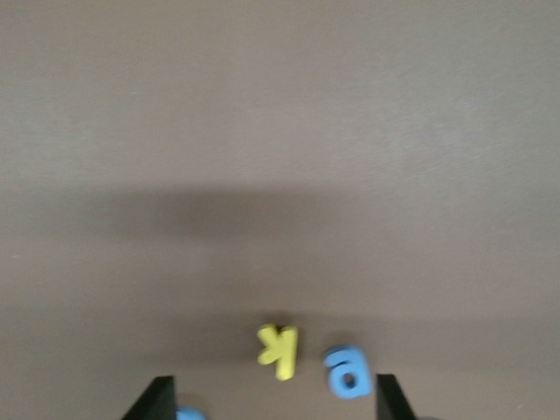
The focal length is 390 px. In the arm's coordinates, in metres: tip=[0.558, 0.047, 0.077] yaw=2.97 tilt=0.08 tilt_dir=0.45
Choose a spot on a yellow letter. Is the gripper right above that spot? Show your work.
Yellow letter: at (280, 349)
Going straight down, the gripper lands at: (291, 318)
Offset right in the image ≈ -0.007 m
Offset up in the image ≈ -0.018 m
Image right, in the arm's axes = (cos(yaw), sin(yaw)) = (cos(2.97), sin(2.97)) = (-0.985, 0.171)
Image up, in the arm's axes = (-sin(yaw), cos(yaw)) = (-0.171, -0.985)
Move = offset right · image right + offset up · image up = -0.007 · (-0.985, 0.171) + (-0.018) · (-0.171, -0.985) = (0.010, 0.017) m
New position = tip + move = (0.558, 0.047) + (0.010, 0.017) = (0.568, 0.064) m
Length of the move = √(0.010² + 0.017²) = 0.01972 m
Lined up (within 0.02 m)? 0.01972 < 0.02, so yes
